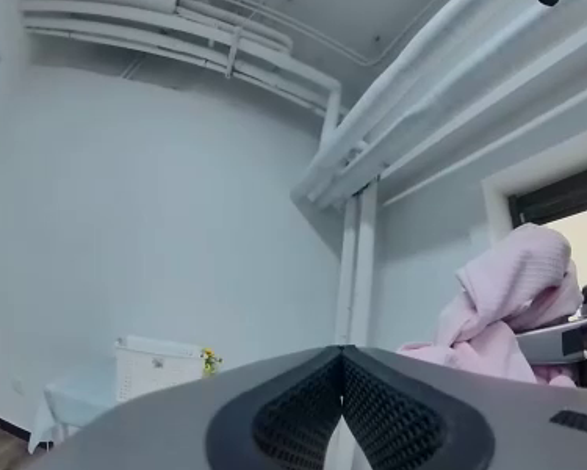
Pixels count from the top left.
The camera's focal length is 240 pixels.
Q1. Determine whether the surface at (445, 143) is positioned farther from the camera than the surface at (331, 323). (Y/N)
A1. N

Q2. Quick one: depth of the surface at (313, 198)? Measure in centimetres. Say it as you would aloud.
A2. One hundred eighty-four centimetres

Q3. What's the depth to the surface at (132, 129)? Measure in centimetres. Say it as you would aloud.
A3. One hundred fifty-one centimetres

